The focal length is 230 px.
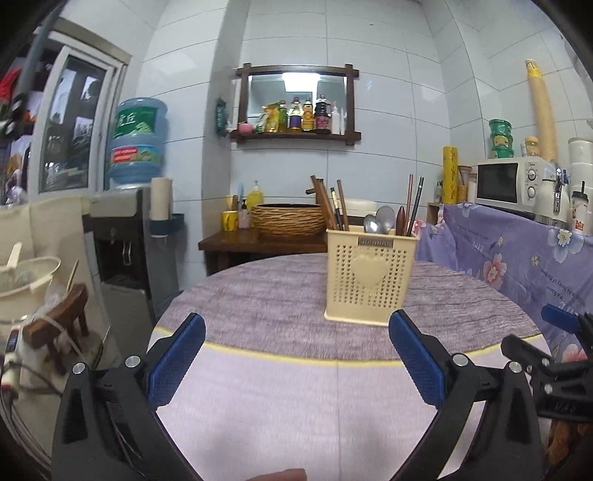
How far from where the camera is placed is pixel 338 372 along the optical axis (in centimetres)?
25.0

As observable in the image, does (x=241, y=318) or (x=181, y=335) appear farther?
(x=241, y=318)

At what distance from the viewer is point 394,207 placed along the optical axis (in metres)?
1.339

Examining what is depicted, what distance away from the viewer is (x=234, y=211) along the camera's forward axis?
1.246m

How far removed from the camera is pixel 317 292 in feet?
1.581

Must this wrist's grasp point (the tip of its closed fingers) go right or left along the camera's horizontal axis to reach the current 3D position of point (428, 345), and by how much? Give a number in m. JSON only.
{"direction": "right", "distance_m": 0.052}

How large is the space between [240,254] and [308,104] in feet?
3.075

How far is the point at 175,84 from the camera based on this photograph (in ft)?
2.656

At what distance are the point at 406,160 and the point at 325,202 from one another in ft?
3.907

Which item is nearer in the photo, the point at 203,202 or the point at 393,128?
the point at 203,202

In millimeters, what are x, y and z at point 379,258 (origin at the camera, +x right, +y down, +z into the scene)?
(123, 16, 324)

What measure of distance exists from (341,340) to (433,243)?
30.79 inches

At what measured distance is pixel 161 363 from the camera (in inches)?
2.47

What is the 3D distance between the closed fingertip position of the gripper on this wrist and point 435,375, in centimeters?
8.7

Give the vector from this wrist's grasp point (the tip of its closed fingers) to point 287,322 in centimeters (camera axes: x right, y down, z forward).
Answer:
(-1.5, 8.9, 23.7)

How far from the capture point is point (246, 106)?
119.4cm

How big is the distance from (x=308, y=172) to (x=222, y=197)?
1.716 feet

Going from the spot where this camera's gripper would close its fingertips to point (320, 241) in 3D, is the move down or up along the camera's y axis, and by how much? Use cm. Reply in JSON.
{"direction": "up", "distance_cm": 6.6}

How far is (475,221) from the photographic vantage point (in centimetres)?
84.1

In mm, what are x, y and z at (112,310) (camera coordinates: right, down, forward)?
(-881, 298, 786)

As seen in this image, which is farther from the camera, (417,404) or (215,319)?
(215,319)

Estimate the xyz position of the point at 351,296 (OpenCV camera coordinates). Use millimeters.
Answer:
(88, 78, 356)

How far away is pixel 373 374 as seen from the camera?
0.794 feet

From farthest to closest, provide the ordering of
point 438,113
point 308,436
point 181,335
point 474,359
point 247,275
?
point 438,113 → point 247,275 → point 474,359 → point 308,436 → point 181,335

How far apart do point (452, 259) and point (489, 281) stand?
0.869 ft

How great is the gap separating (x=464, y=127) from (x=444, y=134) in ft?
0.631

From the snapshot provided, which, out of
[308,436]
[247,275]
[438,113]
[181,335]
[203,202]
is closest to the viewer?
[181,335]
